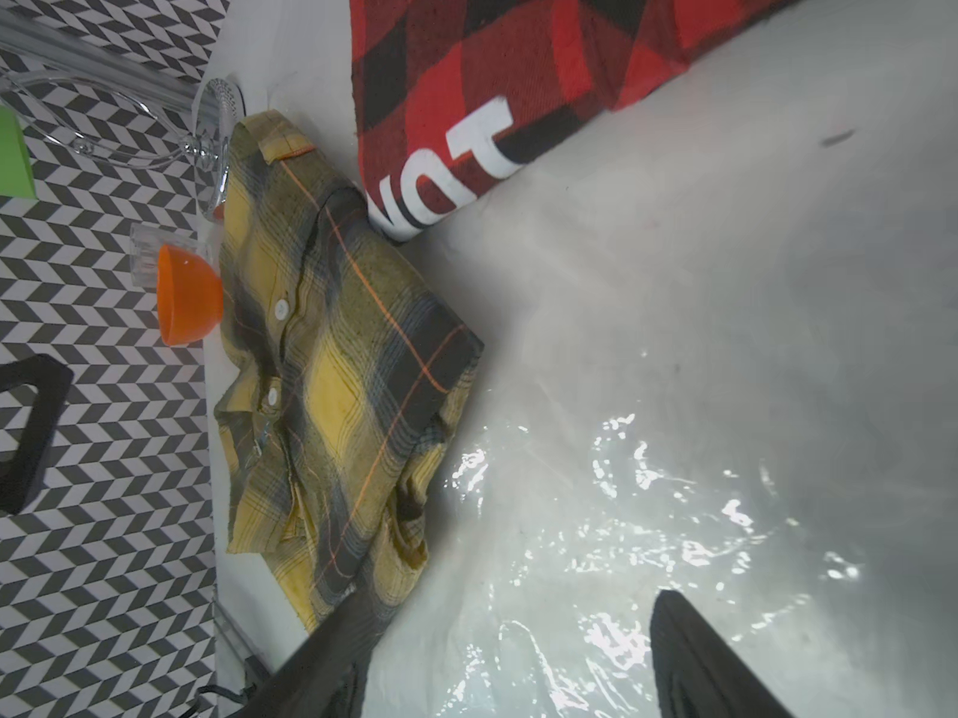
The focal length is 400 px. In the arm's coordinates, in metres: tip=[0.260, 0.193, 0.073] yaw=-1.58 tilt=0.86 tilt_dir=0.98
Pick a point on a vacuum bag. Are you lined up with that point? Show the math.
Vacuum bag: pixel (634, 498)
Spot straight below the gripper: (603, 516)
Gap right in the picture: about 0.011 m
Gap up in the picture: about 0.009 m
Picture right, in the arm's axes = (cos(yaw), sin(yaw)) = (cos(-1.58), sin(-1.58)) = (-0.009, -1.000)
Picture up, in the arm's axes = (-sin(yaw), cos(yaw)) = (1.000, -0.009)
Move = gap right * picture right + gap up * picture up = 0.011 * (-0.009, -1.000) + 0.009 * (1.000, -0.009) = (0.009, -0.011) m
Target = tip + move = (0.260, 0.193) + (0.009, -0.011) = (0.269, 0.182) m
Length of the move = sqrt(0.009^2 + (-0.011)^2) = 0.014 m
Lined up (within 0.02 m)? 0.014 < 0.02, so yes
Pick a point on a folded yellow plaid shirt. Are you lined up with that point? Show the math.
Folded yellow plaid shirt: pixel (348, 385)
Spot straight below the gripper: (603, 516)
Gap right in the picture: about -0.122 m
Gap up in the picture: about 0.036 m
Picture right, in the arm's axes = (cos(yaw), sin(yaw)) = (cos(-1.58), sin(-1.58)) = (-0.009, -1.000)
Picture up, in the arm's axes = (-sin(yaw), cos(yaw)) = (1.000, -0.009)
Move = gap right * picture right + gap up * picture up = -0.122 * (-0.009, -1.000) + 0.036 * (1.000, -0.009) = (0.037, 0.122) m
Target = tip + move = (0.260, 0.193) + (0.037, 0.122) = (0.297, 0.315) m
Length of the move = sqrt(0.037^2 + 0.122^2) = 0.127 m
Lined up (within 0.02 m)? 0.127 >= 0.02, so no
